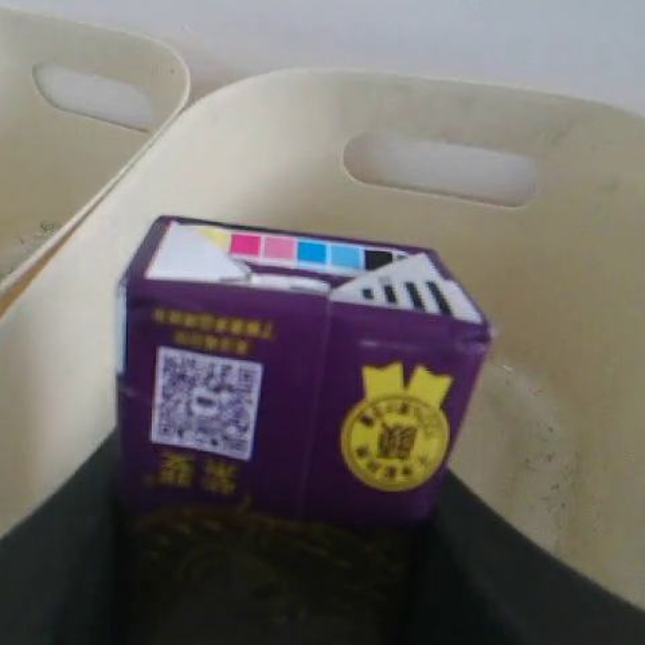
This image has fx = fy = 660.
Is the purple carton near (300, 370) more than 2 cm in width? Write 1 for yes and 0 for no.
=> 1
